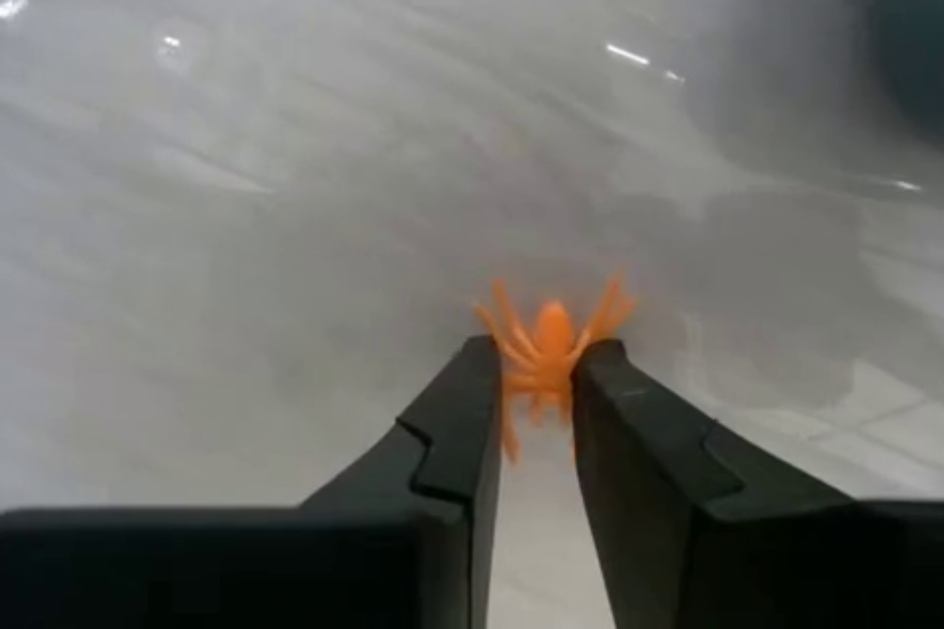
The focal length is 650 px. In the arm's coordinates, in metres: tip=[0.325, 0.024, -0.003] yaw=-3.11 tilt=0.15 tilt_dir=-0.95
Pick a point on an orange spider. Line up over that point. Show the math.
Orange spider: pixel (541, 352)
Where the gripper would land: (549, 371)
Offset right in the image ≈ -0.001 m
Offset up in the image ≈ 0.003 m
Image right, in the arm's axes = (cos(yaw), sin(yaw)) = (cos(-3.11), sin(-3.11)) = (-1.000, -0.032)
Image up, in the arm's axes = (-sin(yaw), cos(yaw)) = (0.032, -1.000)
Move = offset right × image right + offset up × image up = -0.001 × (-1.000, -0.032) + 0.003 × (0.032, -1.000) = (0.001, -0.003) m
Goal = tip + move = (0.325, 0.024) + (0.001, -0.003) = (0.326, 0.021) m
Length of the move = √(0.001² + (-0.003)²) = 0.003 m
Lined up before moving (within 0.02 m)? 0.003 < 0.02, so yes
